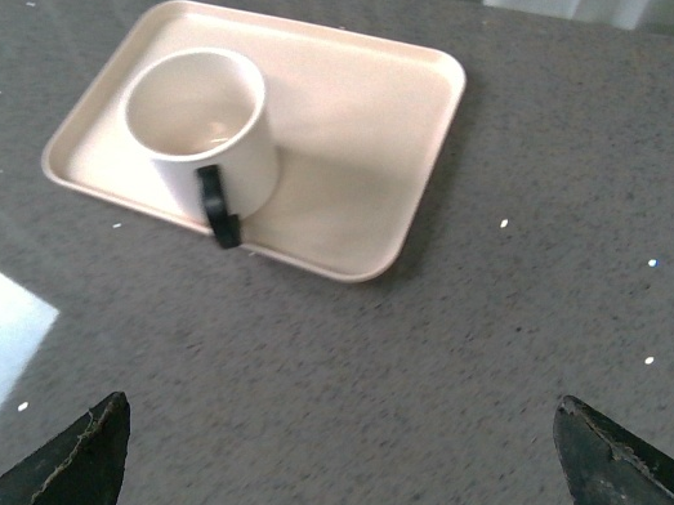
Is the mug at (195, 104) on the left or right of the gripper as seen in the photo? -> left
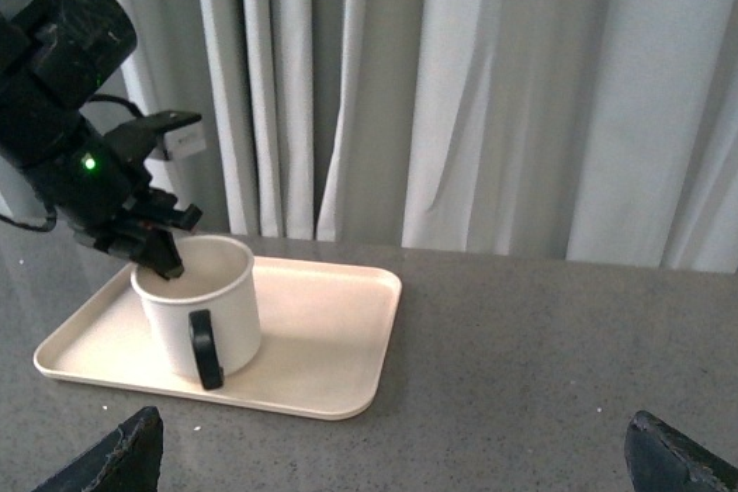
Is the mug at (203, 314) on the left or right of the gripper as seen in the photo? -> left
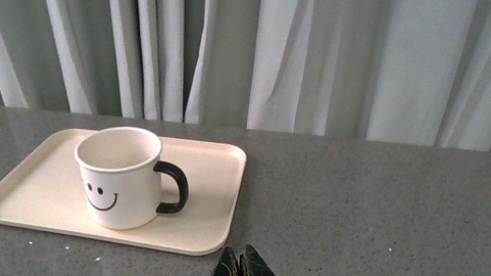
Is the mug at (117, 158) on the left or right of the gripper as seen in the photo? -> left
